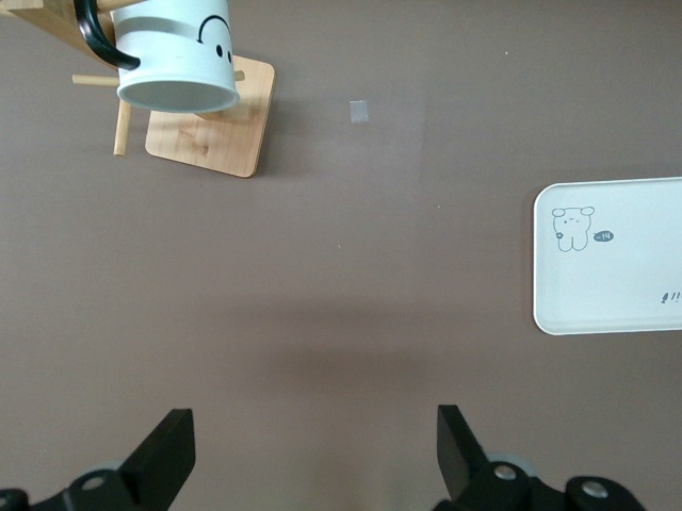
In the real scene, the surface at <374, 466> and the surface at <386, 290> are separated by 28.3 cm, point to point.
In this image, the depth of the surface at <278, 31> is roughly 56.7 cm.
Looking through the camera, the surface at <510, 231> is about 59.1 cm away.
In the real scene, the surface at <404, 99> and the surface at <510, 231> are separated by 24.1 cm, point to point.
